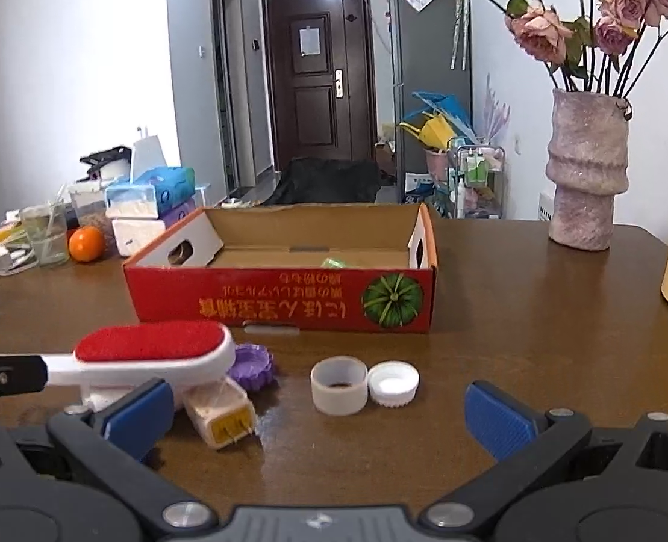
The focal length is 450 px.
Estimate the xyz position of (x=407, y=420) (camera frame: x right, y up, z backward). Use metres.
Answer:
(0.056, -0.114, -0.326)

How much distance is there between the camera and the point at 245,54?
3.993m

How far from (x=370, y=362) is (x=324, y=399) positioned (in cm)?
7.9

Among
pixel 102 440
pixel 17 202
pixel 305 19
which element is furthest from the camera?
pixel 305 19

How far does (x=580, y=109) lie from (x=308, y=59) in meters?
4.529

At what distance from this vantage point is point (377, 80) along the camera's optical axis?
4.512 metres

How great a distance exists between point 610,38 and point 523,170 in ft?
4.850

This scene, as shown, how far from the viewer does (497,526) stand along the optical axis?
52mm

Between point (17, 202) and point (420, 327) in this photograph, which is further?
point (17, 202)

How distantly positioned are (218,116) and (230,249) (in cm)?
327.9

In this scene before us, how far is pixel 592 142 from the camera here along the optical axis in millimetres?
546

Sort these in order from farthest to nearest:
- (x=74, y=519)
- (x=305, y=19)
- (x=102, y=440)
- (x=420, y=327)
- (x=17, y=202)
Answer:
(x=305, y=19) > (x=17, y=202) > (x=420, y=327) > (x=102, y=440) > (x=74, y=519)

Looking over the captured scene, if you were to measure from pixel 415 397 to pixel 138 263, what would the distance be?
0.332 m

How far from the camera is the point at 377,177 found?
72.61 inches

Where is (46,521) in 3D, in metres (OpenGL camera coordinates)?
(-0.039, -0.034, -0.045)

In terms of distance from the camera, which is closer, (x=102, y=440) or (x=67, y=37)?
(x=102, y=440)

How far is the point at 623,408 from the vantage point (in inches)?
12.01

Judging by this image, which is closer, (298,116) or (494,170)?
(494,170)

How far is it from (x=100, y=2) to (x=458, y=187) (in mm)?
2711

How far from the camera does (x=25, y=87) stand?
272.9 cm

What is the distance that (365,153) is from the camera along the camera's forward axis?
15.920 ft

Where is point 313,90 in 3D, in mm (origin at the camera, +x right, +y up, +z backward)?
(-216, 1984, -4653)

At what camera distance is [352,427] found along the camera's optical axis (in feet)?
1.056
